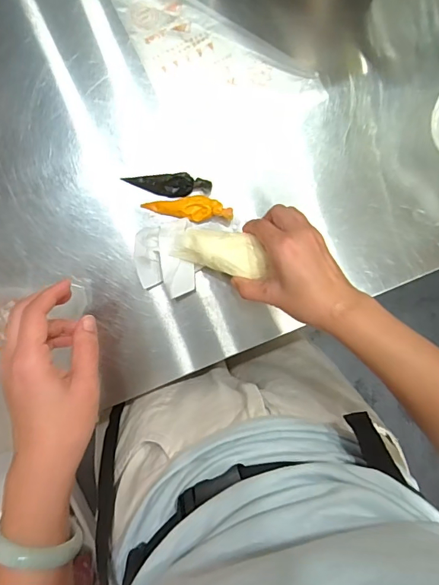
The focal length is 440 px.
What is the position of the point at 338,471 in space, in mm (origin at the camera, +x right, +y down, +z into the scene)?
(86, 130, 316)

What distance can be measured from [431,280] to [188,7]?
4.961ft

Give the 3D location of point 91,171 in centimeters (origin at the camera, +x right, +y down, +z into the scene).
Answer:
(-13.2, -12.6, 45.2)

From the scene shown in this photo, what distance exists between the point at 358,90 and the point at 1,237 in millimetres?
411

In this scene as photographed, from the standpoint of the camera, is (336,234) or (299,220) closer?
(299,220)

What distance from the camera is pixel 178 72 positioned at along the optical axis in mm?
451

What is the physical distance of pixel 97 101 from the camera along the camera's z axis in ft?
1.435

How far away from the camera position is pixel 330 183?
49.2cm

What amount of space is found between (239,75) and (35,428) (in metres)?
0.389

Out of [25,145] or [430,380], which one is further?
[25,145]

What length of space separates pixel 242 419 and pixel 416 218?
0.302 m

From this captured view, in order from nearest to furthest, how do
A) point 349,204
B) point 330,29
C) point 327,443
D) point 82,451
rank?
point 82,451, point 327,443, point 349,204, point 330,29

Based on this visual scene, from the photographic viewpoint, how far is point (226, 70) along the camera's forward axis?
0.458 metres

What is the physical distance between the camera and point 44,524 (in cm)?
29.9

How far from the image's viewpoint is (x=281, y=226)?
0.400 metres

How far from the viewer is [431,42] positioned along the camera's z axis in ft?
1.594

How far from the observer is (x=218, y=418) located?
0.408m

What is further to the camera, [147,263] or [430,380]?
[147,263]

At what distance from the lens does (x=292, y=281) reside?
0.377m

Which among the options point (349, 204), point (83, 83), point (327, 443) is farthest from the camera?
point (349, 204)

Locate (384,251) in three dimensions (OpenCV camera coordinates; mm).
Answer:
(190, -48, 505)

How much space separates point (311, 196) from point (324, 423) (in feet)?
0.820

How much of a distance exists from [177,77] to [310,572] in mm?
437
